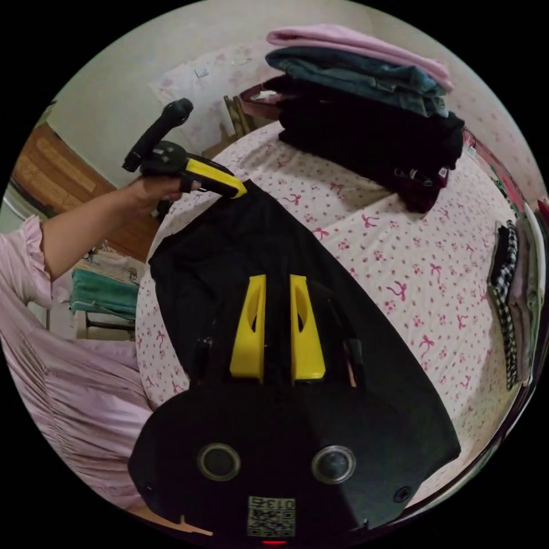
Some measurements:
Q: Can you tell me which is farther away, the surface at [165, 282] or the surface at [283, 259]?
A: The surface at [165, 282] is farther.
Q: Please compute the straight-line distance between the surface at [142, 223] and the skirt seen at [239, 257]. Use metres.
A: They're about 1.808 metres apart.
